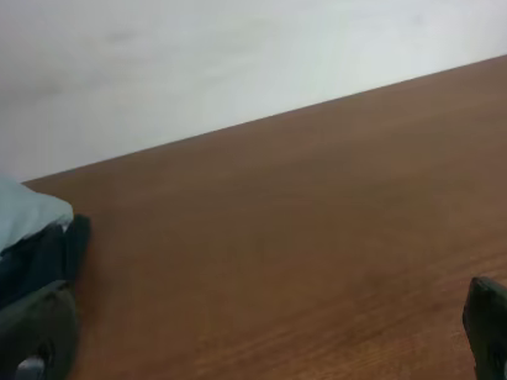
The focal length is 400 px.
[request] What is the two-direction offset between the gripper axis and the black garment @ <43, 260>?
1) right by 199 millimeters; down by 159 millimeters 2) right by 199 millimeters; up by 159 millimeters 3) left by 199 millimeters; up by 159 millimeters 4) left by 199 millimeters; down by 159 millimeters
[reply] 4
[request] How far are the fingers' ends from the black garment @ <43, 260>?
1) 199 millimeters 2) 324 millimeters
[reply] 2
